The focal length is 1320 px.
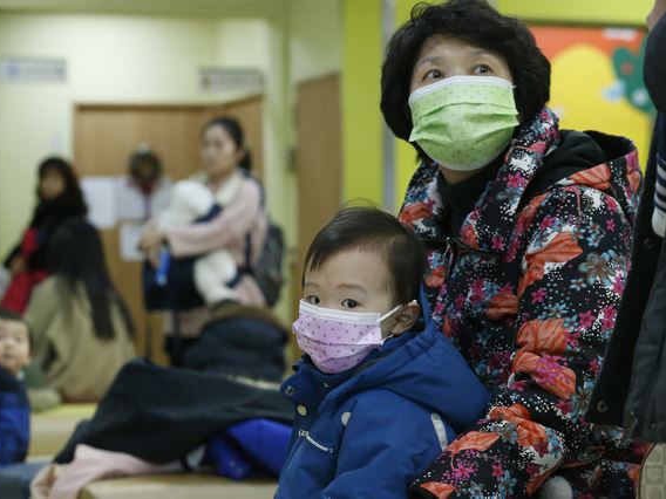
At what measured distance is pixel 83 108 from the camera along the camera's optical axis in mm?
12894

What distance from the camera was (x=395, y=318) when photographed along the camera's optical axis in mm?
2285

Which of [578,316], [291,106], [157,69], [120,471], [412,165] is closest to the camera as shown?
[578,316]

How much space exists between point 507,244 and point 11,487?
7.06 feet

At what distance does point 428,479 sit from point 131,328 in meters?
6.13

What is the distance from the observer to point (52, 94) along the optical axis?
12.7 meters

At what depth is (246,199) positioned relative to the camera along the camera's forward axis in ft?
23.0

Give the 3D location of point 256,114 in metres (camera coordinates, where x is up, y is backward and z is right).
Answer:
(1.24, -12.10, -0.70)

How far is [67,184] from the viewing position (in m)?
8.29

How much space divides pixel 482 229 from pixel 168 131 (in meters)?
11.1

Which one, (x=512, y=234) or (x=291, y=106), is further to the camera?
(x=291, y=106)

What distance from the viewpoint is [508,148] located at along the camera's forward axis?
2465mm

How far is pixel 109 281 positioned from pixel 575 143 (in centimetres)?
586

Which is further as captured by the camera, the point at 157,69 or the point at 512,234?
the point at 157,69

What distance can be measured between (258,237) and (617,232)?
4.97 m

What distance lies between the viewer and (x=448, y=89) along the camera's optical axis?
96.2 inches

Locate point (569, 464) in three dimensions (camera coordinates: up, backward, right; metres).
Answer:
(-0.36, -2.21, 0.39)

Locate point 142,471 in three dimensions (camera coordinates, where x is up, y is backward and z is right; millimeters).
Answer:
(-615, -3668, -527)

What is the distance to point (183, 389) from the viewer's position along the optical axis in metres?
3.75

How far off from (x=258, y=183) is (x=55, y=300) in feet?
4.81

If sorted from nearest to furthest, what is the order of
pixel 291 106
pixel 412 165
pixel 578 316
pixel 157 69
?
1. pixel 578 316
2. pixel 412 165
3. pixel 291 106
4. pixel 157 69

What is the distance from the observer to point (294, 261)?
35.4ft

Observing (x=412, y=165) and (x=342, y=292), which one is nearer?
(x=342, y=292)
